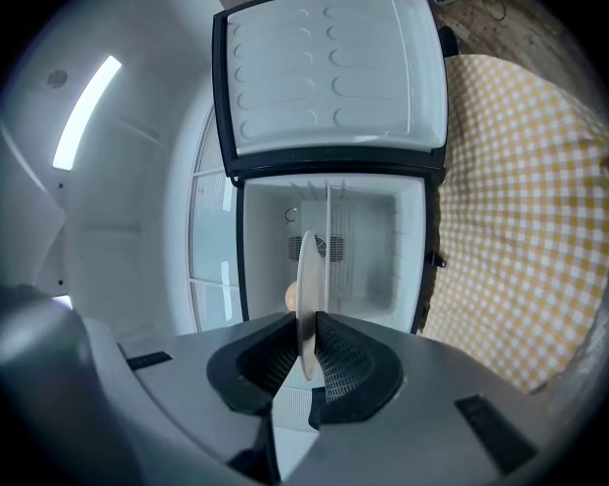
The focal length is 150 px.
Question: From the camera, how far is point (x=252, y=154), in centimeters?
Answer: around 25.6 centimeters

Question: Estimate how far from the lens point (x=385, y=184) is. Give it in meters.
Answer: around 0.312 meters

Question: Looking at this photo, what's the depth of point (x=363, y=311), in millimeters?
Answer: around 406 millimeters

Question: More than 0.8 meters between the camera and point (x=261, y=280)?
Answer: no

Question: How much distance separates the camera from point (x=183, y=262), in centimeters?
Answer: around 132.8 centimeters

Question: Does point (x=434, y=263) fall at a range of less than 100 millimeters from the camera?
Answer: no

